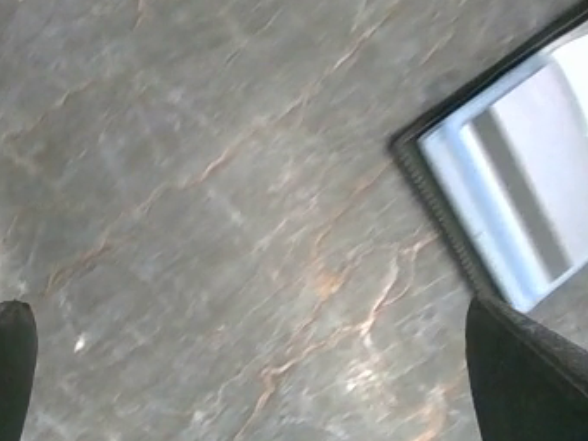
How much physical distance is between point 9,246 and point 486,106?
0.673 ft

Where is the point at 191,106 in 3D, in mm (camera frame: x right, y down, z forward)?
(-42, -46, 298)

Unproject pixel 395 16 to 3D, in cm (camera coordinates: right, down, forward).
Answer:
(4.3, -8.7, 32.1)

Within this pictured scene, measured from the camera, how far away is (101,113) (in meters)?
0.287

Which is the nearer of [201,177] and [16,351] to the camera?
[16,351]

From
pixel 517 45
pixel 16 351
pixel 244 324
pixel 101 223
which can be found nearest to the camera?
pixel 16 351

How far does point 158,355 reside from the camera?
1.002 ft

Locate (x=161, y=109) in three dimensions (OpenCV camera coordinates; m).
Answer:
(-0.053, -0.044, 0.295)

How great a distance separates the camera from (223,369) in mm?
315

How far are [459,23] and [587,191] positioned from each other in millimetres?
96

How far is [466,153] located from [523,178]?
3.1 cm

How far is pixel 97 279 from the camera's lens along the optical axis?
0.965 feet

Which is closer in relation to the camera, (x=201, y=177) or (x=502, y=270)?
(x=201, y=177)

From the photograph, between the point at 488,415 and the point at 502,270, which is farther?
the point at 502,270

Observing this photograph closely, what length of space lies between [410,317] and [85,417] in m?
0.147

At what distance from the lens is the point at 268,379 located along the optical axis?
322 mm

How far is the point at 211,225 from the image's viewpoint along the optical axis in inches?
12.06

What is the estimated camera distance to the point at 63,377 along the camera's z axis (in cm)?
29.4

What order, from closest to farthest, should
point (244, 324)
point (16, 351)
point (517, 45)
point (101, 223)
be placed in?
point (16, 351) < point (101, 223) < point (244, 324) < point (517, 45)

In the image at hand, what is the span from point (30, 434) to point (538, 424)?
236 mm

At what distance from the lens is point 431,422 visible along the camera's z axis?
1.148 ft

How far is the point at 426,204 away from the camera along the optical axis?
0.336 metres

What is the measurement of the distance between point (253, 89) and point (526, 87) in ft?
0.395
